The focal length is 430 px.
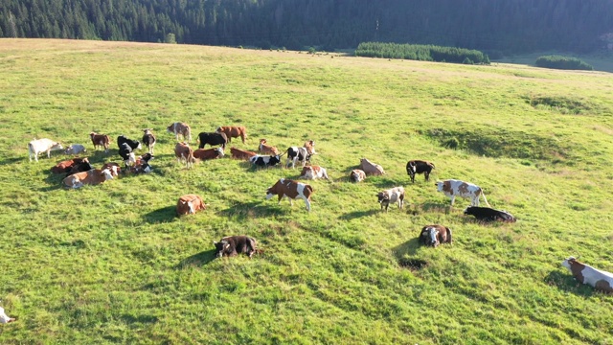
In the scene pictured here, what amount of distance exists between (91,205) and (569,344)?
1638 centimetres

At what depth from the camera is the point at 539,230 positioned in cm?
1627

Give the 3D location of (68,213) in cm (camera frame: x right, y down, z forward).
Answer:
(-892, 153, 1599)

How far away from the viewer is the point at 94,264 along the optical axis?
13039 mm

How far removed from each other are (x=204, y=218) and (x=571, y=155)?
23.0 m

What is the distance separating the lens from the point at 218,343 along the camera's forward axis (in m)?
10.4

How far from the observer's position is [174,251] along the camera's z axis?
45.1ft

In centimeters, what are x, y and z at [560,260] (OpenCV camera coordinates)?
(846, 291, 1420)

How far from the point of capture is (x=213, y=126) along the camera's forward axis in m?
27.8

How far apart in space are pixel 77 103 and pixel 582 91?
1871 inches

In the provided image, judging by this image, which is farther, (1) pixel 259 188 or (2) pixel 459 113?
(2) pixel 459 113

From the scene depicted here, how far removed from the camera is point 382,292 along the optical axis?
12.2 meters

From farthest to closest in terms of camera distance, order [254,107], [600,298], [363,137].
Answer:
[254,107] → [363,137] → [600,298]

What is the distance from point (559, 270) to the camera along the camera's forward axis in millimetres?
13570

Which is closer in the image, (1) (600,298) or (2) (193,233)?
(1) (600,298)

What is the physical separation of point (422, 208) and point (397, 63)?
4988 cm

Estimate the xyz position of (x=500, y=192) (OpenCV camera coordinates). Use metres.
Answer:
(9.06, 0.92, 19.94)

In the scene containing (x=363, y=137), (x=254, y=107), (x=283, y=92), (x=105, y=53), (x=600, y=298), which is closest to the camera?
(x=600, y=298)

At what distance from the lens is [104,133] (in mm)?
25188

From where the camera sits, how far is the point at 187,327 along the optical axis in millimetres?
10727

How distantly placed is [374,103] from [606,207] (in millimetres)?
20507

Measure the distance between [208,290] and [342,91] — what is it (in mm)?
31859

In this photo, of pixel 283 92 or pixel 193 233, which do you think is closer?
pixel 193 233
